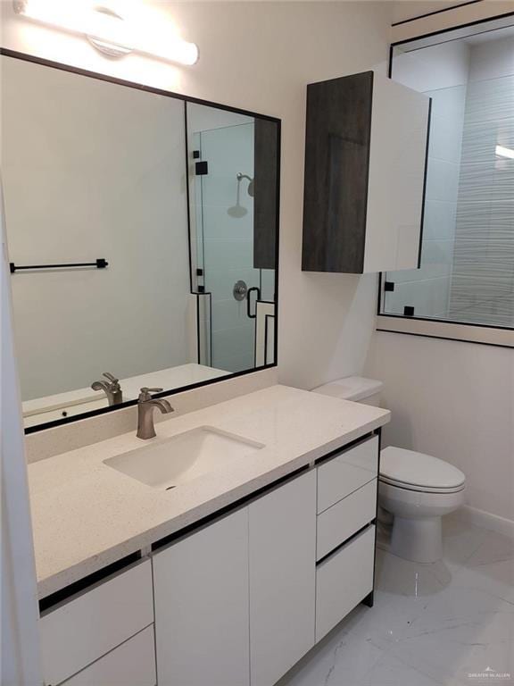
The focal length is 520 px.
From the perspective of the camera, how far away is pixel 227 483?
137cm

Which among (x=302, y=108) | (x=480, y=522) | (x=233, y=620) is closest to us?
(x=233, y=620)

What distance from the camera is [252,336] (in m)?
2.21

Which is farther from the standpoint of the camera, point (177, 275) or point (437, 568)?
point (437, 568)

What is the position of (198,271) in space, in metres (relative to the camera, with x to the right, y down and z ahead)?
(-0.22, -0.26, 1.94)

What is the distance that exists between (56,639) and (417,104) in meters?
2.38

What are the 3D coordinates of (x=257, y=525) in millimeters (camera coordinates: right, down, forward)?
(1, 510, 1462)

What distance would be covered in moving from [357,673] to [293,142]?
6.70ft

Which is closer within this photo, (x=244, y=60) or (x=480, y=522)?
(x=244, y=60)

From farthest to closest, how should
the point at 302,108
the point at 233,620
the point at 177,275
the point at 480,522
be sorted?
1. the point at 480,522
2. the point at 302,108
3. the point at 177,275
4. the point at 233,620

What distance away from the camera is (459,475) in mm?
2307

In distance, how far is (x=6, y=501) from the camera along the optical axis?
21.3 inches

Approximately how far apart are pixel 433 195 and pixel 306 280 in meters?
0.99

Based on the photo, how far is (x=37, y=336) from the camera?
151cm

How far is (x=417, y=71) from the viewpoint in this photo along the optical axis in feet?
9.02

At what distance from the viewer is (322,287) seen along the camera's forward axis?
8.23ft

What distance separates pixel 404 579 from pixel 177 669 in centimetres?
135

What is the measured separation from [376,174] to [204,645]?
1811 millimetres

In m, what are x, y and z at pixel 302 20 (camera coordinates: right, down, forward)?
(0.18, -1.32, 2.14)

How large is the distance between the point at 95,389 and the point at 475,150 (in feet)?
7.57

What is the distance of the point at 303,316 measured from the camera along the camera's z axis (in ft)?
7.99

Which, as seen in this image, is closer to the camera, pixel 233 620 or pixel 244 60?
pixel 233 620

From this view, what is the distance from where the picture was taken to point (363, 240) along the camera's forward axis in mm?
2178
